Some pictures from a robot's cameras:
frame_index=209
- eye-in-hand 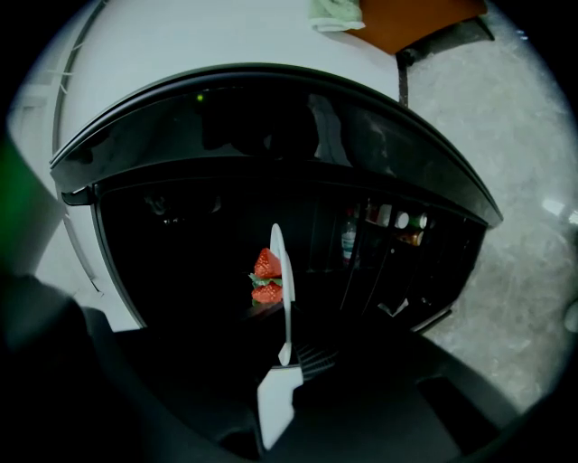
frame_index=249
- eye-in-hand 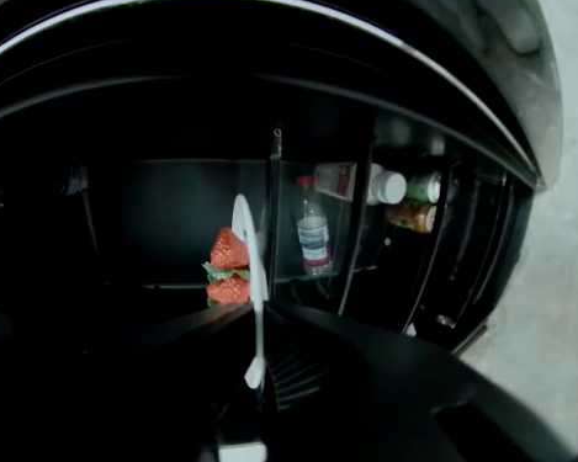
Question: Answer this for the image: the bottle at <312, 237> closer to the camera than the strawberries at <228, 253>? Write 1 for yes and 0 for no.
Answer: 0

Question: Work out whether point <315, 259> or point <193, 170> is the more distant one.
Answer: For point <315, 259> versus point <193, 170>, the deeper object is point <315, 259>.

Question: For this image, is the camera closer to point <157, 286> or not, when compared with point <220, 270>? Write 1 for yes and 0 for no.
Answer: 0

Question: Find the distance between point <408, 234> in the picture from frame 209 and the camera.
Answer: The distance from the camera to point <408, 234> in the picture from frame 209 is 0.389m.

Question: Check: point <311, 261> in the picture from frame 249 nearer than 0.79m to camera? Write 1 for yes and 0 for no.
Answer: 1

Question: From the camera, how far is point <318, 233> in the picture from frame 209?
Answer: Looking through the camera, point <318, 233> in the picture from frame 209 is about 0.433m away.

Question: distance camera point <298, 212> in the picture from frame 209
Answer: Measured from the camera, point <298, 212> in the picture from frame 209 is 0.405m away.

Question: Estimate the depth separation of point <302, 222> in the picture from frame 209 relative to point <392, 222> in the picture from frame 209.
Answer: The depth gap between point <392, 222> in the picture from frame 209 and the farther point <302, 222> in the picture from frame 209 is 0.226m.

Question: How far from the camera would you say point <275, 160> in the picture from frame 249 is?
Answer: The camera depth at point <275, 160> in the picture from frame 249 is 0.096m.

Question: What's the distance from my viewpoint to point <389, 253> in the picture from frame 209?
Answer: The distance from the camera to point <389, 253> in the picture from frame 209 is 0.529m.

